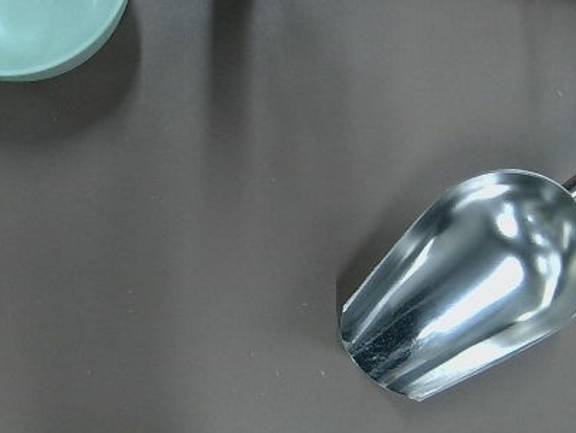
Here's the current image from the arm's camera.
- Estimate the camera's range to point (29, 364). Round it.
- 38 cm
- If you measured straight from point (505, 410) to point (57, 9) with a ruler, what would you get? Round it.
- 36 cm
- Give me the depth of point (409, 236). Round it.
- 38 cm
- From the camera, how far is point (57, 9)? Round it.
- 40 cm
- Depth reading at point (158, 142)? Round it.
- 40 cm
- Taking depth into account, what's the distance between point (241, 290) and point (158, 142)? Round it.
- 10 cm
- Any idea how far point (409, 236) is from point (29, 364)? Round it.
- 24 cm
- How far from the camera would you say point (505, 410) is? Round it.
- 40 cm
